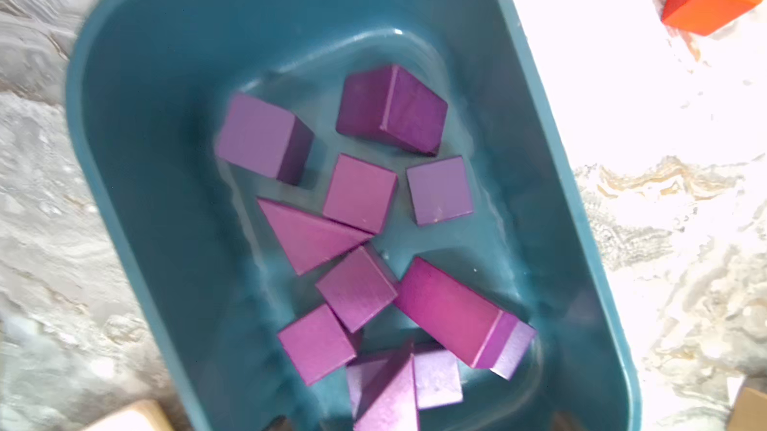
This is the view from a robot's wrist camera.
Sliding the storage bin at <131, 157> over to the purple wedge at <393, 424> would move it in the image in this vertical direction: down.
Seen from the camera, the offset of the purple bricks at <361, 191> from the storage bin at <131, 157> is 86 millimeters right, 9 millimeters down and 24 millimeters forward.
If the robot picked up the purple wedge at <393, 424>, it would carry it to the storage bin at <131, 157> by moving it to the left in the frame.
